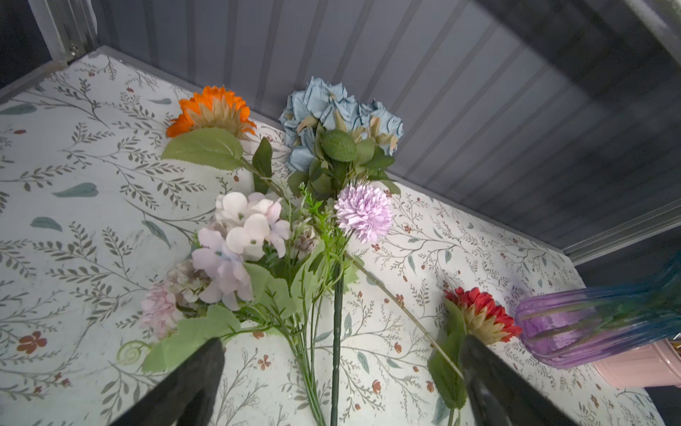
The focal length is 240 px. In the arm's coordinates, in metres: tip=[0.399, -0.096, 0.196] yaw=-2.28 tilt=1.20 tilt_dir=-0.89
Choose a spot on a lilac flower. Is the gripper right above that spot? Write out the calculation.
Lilac flower: at (363, 205)
Where the gripper would land: (256, 394)
Gap right in the image ≈ 0.050 m
Gap up in the image ≈ 0.134 m
Image right, in the arm's axes = (cos(yaw), sin(yaw)) = (cos(-2.28), sin(-2.28)) = (-0.651, -0.759)
Image up, in the arm's axes = (-sin(yaw), cos(yaw)) = (0.759, -0.651)
Move = gap right × image right + gap up × image up = 0.050 × (-0.651, -0.759) + 0.134 × (0.759, -0.651) = (0.069, -0.125) m
New position = tip + move = (0.399, -0.096) + (0.069, -0.125) = (0.468, -0.221) m
Distance to move = √(0.069² + (-0.125)²) = 0.143 m
Lined up (within 0.02 m)? 0.143 ≥ 0.02, so no
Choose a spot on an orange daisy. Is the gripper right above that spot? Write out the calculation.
Orange daisy: at (214, 108)
Where the gripper would land: (256, 394)
Gap right in the image ≈ -0.121 m
Gap up in the image ≈ 0.261 m
Image right, in the arm's axes = (cos(yaw), sin(yaw)) = (cos(-2.28), sin(-2.28)) = (-0.651, -0.759)
Image up, in the arm's axes = (-sin(yaw), cos(yaw)) = (0.759, -0.651)
Move = gap right × image right + gap up × image up = -0.121 × (-0.651, -0.759) + 0.261 × (0.759, -0.651) = (0.277, -0.078) m
New position = tip + move = (0.399, -0.096) + (0.277, -0.078) = (0.676, -0.174) m
Distance to move = √(0.277² + (-0.078)²) = 0.288 m
Lined up (within 0.02 m)? 0.288 ≥ 0.02, so no
